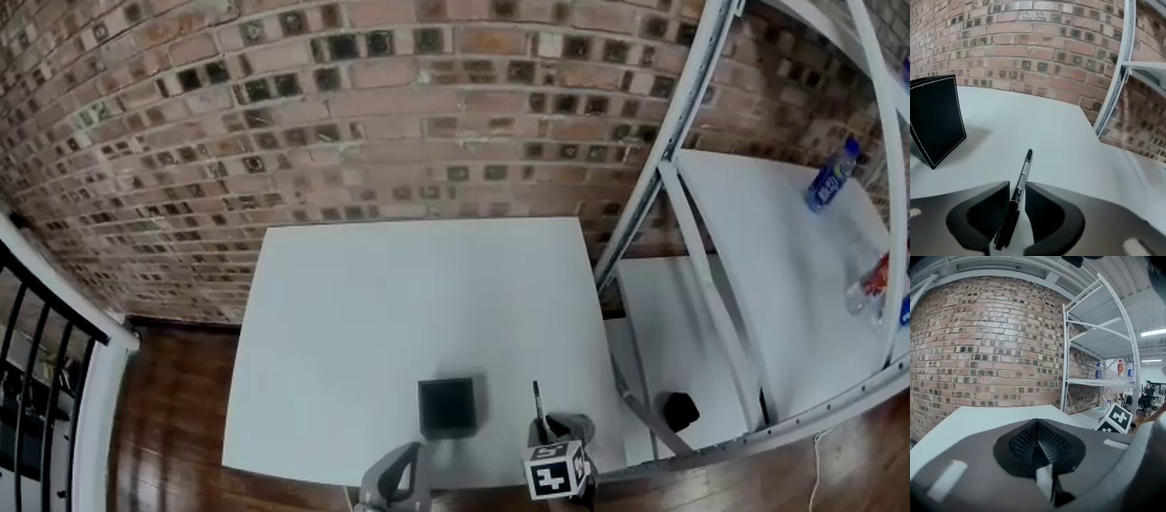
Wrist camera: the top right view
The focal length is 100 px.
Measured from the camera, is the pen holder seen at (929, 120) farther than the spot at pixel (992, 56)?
no
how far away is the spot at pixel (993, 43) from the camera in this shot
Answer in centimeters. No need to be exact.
I'd estimate 41 centimeters.
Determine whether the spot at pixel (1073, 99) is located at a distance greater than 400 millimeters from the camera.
yes
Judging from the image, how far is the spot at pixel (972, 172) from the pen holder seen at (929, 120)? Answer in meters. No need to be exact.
0.11 meters or so.
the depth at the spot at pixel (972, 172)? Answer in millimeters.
Around 141 millimeters.
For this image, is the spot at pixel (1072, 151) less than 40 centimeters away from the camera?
yes
